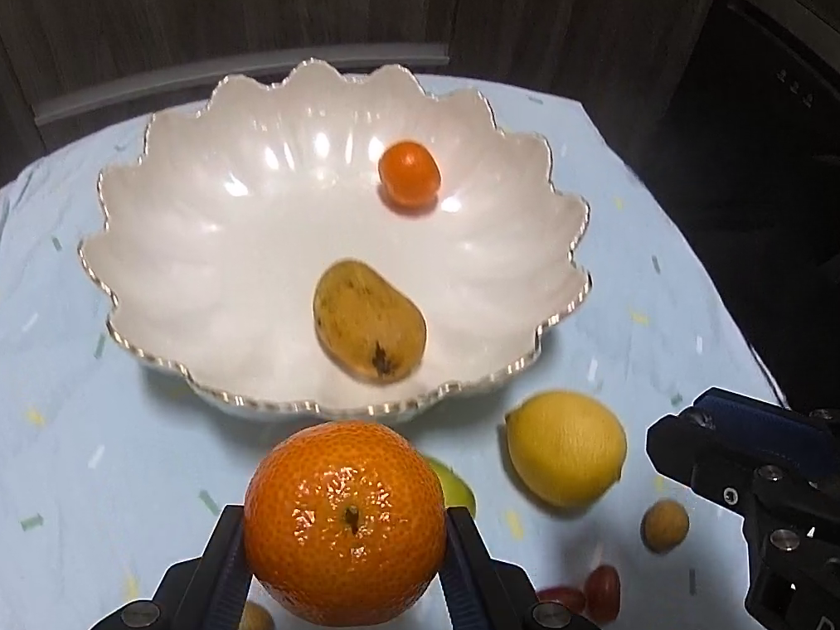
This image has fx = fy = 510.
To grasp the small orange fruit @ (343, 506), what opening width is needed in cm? 4.2 cm
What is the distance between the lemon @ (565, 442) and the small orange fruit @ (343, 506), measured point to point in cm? 15.5 cm
